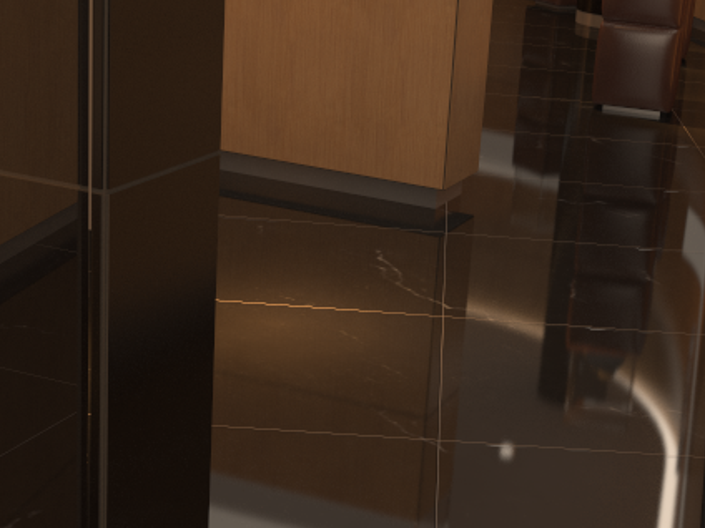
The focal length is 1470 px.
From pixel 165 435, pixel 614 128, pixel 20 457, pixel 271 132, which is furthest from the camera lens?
pixel 614 128

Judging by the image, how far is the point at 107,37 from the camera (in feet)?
8.68

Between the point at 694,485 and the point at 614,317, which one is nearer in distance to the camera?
the point at 694,485

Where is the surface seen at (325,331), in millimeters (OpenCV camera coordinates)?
(-84, 215, 4767)

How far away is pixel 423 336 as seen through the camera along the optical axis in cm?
477

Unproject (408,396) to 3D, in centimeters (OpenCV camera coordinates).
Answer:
(16, 38, 429)

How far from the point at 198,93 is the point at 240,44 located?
3480 mm

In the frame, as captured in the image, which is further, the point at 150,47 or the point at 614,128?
the point at 614,128

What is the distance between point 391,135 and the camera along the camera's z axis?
20.3ft

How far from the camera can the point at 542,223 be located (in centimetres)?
613

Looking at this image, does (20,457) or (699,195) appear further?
(699,195)

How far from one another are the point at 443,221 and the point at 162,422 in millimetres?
3134

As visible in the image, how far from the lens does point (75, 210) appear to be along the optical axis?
268cm

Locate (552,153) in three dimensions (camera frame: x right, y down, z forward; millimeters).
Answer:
(1005, -557, 7360)

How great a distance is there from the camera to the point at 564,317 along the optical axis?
16.4 feet

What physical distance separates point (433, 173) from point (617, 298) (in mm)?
1198

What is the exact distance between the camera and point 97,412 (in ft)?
9.39

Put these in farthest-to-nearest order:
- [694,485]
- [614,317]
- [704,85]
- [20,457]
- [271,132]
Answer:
[704,85] → [271,132] → [614,317] → [694,485] → [20,457]

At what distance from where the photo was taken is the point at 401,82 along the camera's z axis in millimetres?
6096

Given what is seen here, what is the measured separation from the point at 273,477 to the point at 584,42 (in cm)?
775

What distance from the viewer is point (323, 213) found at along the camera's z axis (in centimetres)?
607

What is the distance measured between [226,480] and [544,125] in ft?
15.3

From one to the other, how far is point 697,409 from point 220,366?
1419mm
